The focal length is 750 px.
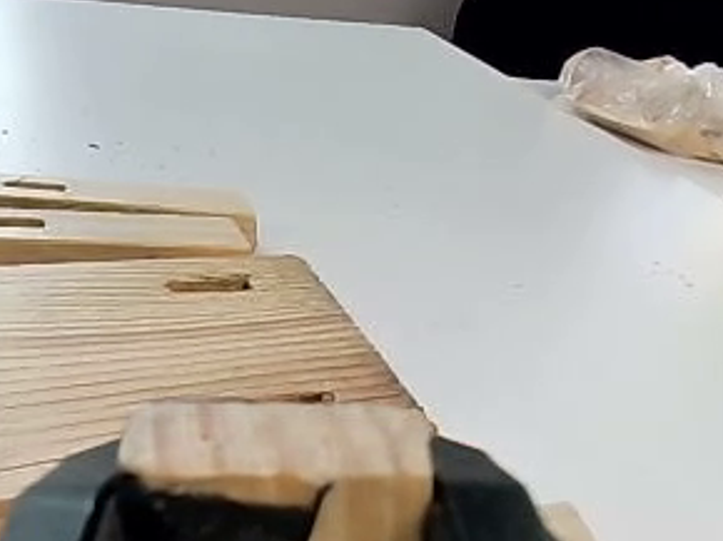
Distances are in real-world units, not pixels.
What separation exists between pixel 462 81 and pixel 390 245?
0.35 metres

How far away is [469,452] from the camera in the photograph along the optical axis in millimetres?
83

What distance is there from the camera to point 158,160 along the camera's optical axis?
1.473 ft

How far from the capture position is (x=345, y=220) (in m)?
0.41

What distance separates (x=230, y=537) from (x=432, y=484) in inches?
0.85

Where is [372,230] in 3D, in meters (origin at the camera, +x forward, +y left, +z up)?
(0.408, -0.005, 0.020)

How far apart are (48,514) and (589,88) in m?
0.72

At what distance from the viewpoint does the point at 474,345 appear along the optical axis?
32.3 cm

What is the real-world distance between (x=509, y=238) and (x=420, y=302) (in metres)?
0.10

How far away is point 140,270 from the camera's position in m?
0.28

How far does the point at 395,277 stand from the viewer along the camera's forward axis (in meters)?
0.36

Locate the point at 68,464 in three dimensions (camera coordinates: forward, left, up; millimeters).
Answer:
(77, 32, -21)

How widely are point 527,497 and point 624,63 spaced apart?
2.346 ft

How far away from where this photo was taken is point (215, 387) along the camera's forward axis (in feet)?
0.75

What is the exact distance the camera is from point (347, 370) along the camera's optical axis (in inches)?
9.86

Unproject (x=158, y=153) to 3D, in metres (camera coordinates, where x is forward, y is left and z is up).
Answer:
(0.457, 0.120, 0.068)

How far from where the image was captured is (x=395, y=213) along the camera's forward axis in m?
0.43
